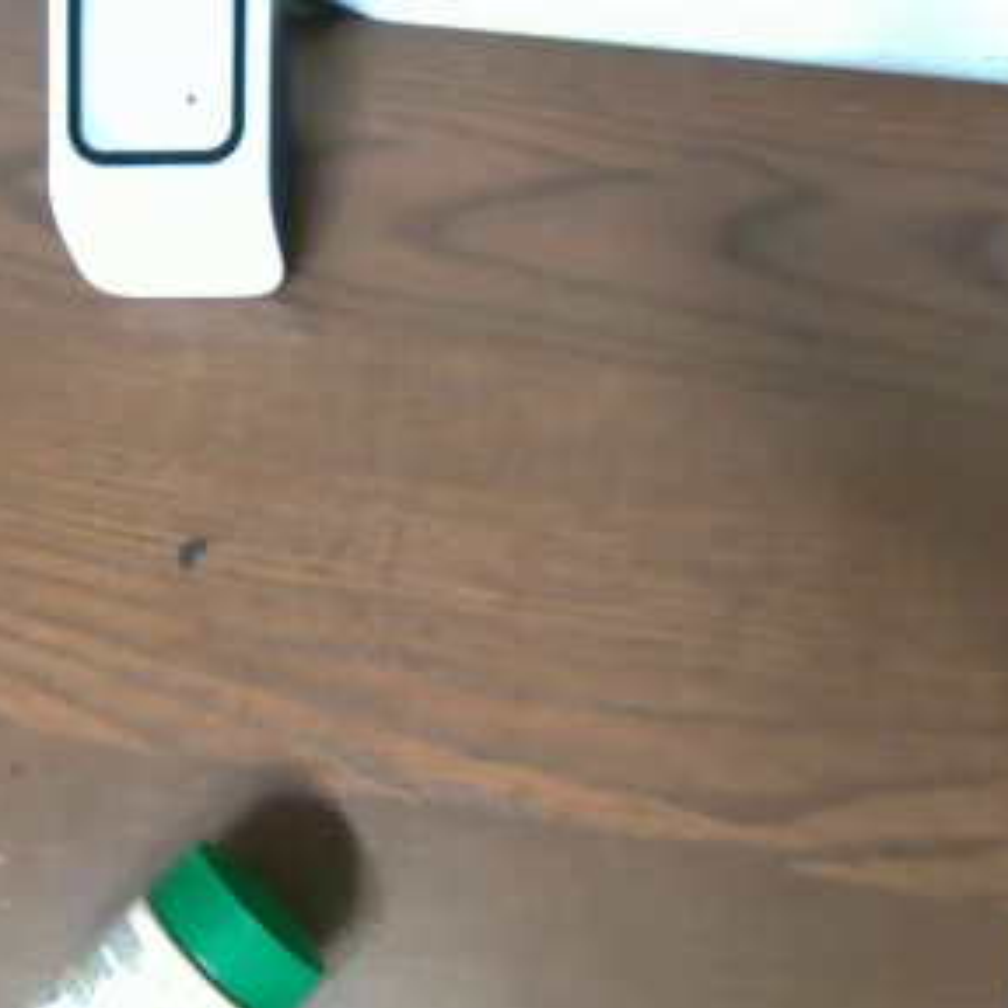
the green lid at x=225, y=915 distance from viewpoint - 38 centimetres
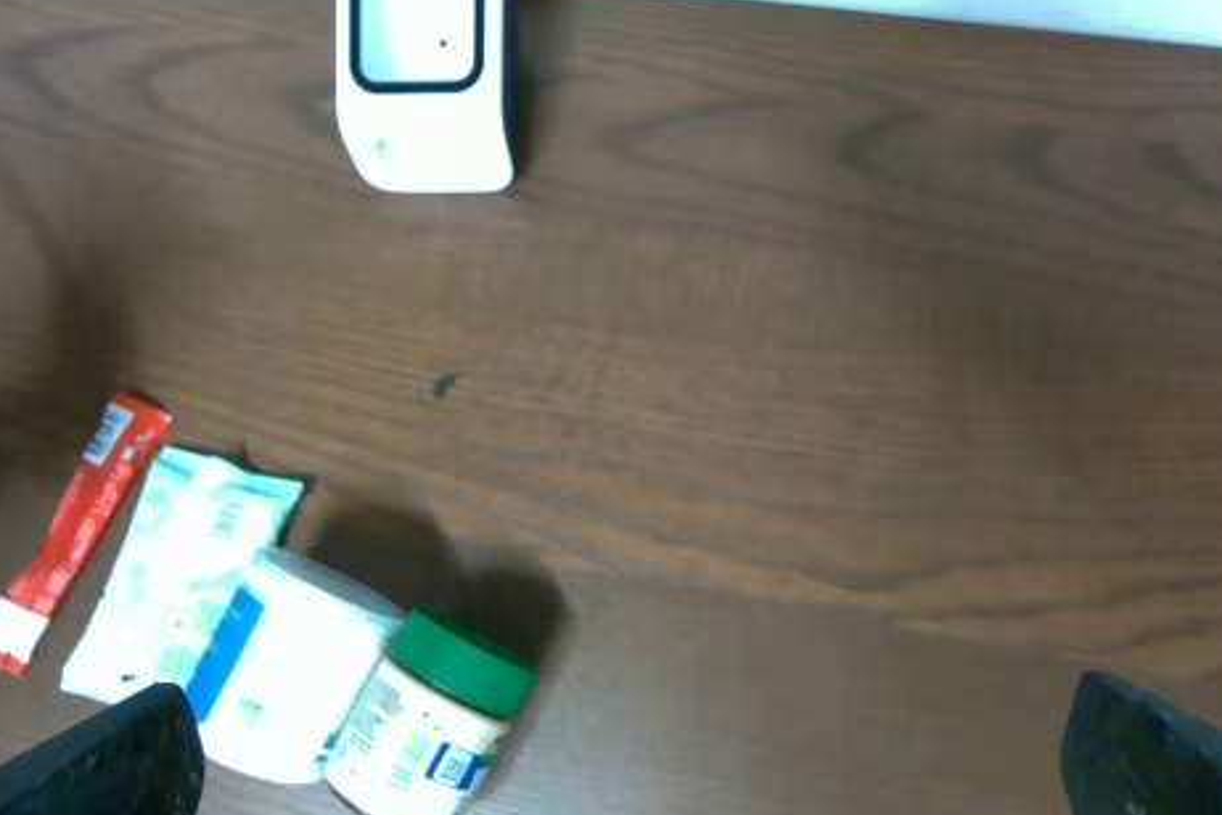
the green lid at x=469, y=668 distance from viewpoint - 38 centimetres
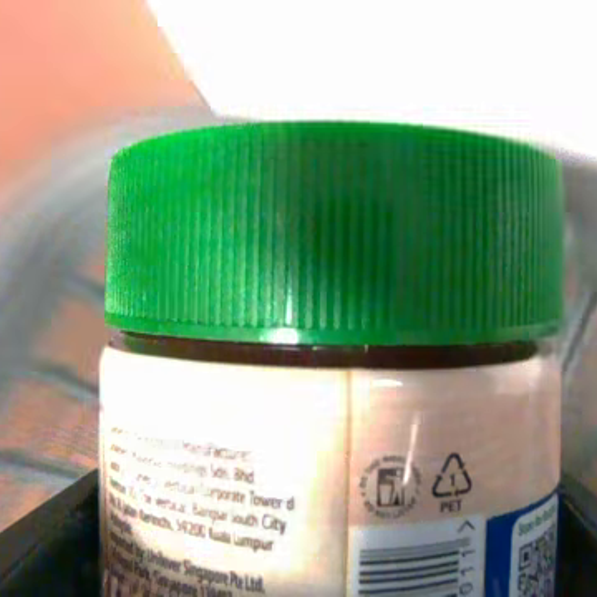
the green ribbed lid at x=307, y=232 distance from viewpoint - 6 centimetres
